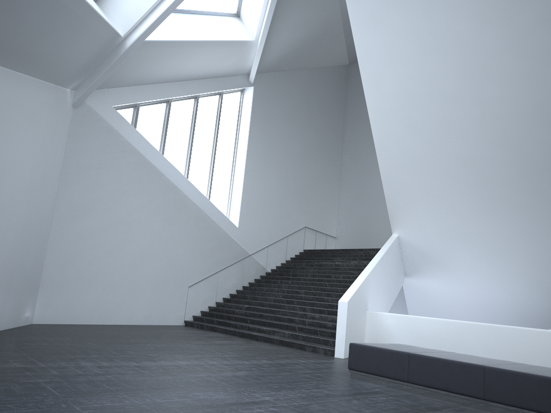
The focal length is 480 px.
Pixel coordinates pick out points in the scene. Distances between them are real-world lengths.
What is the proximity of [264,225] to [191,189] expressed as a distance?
4.56 m

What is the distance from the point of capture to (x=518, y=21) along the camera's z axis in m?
8.92

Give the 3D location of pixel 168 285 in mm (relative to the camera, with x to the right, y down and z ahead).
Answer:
(-3441, 2544, 15296)

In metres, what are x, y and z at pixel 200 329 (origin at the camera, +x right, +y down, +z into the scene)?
(-2.30, 3.80, 14.70)

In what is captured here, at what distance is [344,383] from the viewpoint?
730 cm

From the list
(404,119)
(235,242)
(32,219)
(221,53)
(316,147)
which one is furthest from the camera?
(316,147)

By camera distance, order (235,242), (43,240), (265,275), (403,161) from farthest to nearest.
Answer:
1. (265,275)
2. (235,242)
3. (403,161)
4. (43,240)

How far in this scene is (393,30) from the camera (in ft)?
36.1

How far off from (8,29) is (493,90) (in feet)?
30.5

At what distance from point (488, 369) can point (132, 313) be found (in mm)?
10547

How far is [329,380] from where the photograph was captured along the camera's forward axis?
24.5 feet

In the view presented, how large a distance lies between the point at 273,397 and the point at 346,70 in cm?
2402

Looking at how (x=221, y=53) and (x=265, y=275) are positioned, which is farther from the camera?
(x=265, y=275)

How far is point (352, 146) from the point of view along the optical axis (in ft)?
85.5

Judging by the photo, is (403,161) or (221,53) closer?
(403,161)

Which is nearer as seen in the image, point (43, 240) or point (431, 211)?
point (43, 240)

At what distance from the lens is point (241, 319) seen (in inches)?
581

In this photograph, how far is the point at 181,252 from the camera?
1582cm

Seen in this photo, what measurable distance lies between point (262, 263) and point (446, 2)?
498 inches

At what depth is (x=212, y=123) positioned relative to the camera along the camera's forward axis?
1825 cm

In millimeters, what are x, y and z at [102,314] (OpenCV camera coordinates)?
(-4789, 3001, 13209)

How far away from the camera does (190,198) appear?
53.3ft

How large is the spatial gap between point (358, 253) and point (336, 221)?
242 inches
